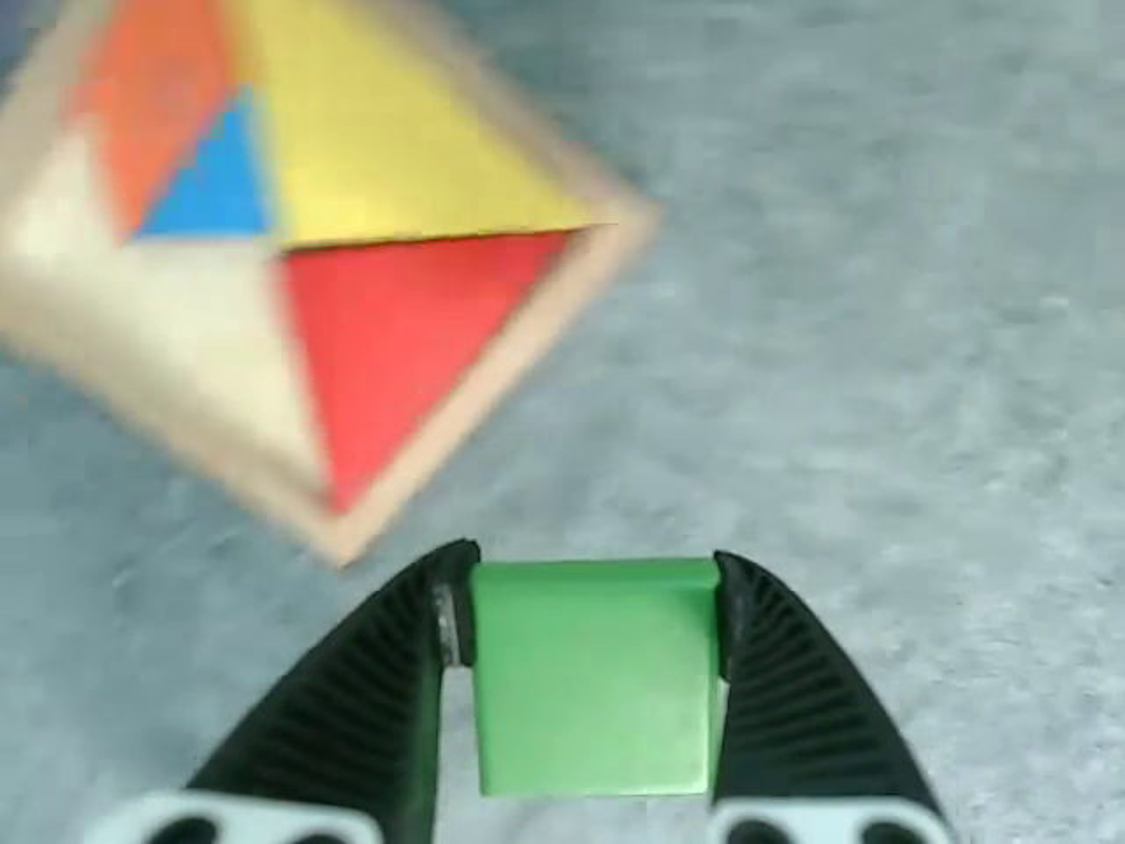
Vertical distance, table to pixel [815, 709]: 12.4 cm
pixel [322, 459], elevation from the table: 0.0 cm
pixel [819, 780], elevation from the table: 13.4 cm
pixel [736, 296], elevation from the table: 0.0 cm
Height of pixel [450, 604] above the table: 10.2 cm
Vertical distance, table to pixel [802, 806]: 13.8 cm
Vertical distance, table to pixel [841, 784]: 13.4 cm
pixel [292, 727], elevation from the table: 12.7 cm
